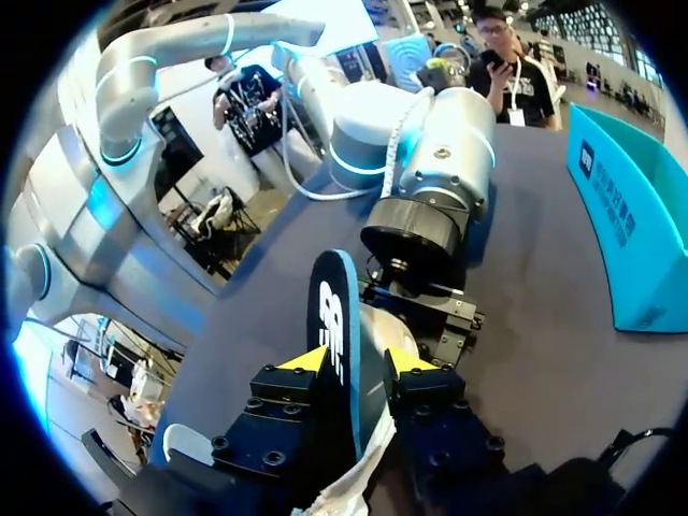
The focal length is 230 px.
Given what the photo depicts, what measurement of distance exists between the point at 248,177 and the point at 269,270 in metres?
3.016

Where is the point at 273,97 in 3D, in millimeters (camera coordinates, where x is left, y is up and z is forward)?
(579, 1128, 1140)

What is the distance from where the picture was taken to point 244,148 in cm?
132.5

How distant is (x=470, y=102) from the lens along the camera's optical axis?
0.202 metres

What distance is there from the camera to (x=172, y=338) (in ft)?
1.790

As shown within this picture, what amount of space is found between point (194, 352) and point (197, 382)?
7.0 cm

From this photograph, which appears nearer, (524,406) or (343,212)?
(524,406)

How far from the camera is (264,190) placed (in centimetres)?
284.9

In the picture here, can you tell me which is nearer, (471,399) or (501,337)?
(471,399)

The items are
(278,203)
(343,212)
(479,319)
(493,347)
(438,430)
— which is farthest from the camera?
(278,203)

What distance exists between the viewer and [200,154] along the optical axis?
181.1 centimetres

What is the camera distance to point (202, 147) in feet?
6.655

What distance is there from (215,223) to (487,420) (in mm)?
2128

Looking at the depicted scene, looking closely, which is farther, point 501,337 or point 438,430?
point 501,337

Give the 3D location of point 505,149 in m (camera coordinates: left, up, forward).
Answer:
(-0.326, 0.255, 0.379)

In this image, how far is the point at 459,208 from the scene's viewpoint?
0.602ft

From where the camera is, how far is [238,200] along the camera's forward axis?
1802 millimetres

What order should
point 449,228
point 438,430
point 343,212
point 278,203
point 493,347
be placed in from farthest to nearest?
point 278,203, point 343,212, point 493,347, point 449,228, point 438,430

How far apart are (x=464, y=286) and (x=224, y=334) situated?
0.376 m

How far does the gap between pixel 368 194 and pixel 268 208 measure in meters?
2.327

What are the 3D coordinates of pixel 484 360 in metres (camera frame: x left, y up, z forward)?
(-0.122, -0.094, 0.182)

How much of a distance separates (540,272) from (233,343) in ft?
1.457

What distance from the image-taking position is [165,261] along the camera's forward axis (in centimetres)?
51.2
